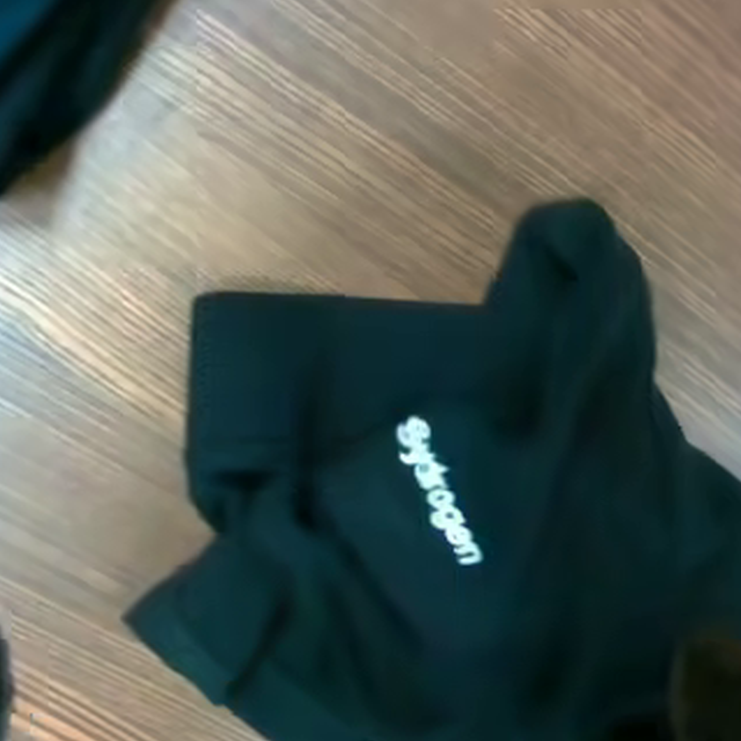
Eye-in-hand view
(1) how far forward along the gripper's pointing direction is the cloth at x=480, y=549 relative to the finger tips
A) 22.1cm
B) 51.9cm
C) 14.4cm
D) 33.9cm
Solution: C
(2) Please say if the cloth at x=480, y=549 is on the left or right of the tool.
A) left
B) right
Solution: B
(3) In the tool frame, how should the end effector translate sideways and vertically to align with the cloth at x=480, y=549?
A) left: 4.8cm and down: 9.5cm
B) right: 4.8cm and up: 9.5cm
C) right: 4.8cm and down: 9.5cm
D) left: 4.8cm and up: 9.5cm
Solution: C
